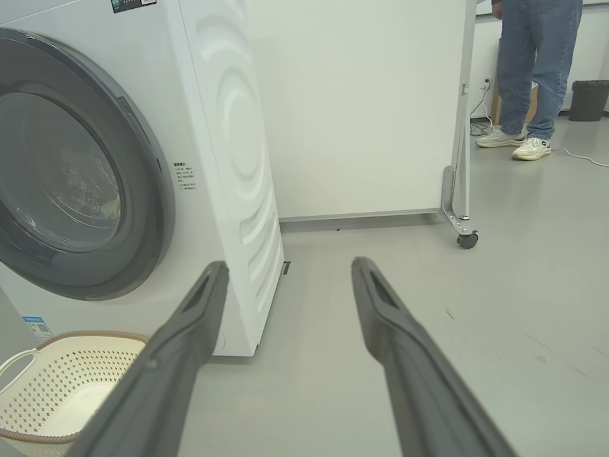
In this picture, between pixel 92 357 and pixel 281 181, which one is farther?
pixel 281 181

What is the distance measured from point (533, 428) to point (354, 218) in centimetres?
87.1

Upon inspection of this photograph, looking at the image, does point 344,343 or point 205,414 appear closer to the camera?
point 205,414

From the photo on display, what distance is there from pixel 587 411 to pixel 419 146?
0.834 meters

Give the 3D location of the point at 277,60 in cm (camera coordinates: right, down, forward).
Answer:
(-8.7, -54.1, 100.0)

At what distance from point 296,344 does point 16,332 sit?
0.798 meters

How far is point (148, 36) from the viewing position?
38.8 centimetres

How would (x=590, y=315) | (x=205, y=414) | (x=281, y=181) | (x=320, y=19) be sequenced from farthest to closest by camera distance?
(x=281, y=181), (x=320, y=19), (x=590, y=315), (x=205, y=414)

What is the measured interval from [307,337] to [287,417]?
0.643 feet

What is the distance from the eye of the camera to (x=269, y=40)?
0.972 m

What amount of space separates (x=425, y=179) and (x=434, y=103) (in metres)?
0.264

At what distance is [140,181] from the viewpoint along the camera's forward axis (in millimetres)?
441

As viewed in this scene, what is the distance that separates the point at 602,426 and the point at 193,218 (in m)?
0.752

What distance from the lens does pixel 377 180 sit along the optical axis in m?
1.179

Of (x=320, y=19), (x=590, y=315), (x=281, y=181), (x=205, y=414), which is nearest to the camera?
(x=205, y=414)

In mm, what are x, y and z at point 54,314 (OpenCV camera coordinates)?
(-511, 176, 614)

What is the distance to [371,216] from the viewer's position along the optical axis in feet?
4.022

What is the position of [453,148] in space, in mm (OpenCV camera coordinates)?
(506, -275, 1087)

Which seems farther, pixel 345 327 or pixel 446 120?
pixel 446 120

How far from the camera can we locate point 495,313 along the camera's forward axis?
0.757m

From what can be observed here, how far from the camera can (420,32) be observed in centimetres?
92.1

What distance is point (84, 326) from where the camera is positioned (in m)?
0.631

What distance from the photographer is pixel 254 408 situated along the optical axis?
1.950 ft
